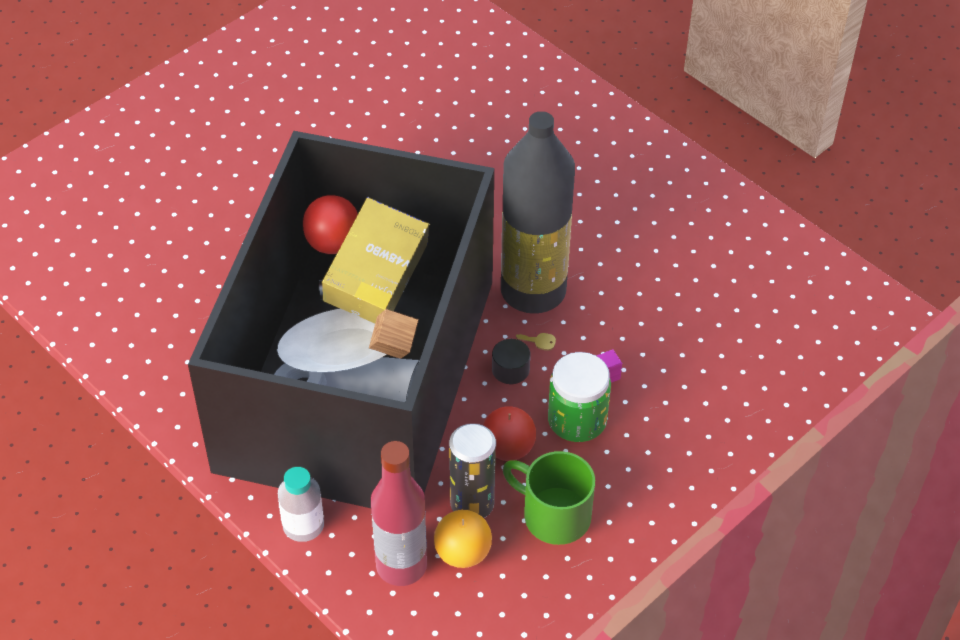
grip width for the can located at (472, 469): 0.05 meters
the block located at (393, 334) grip opening: 0.05 meters
the cylinder located at (511, 361) physical width: 0.05 meters
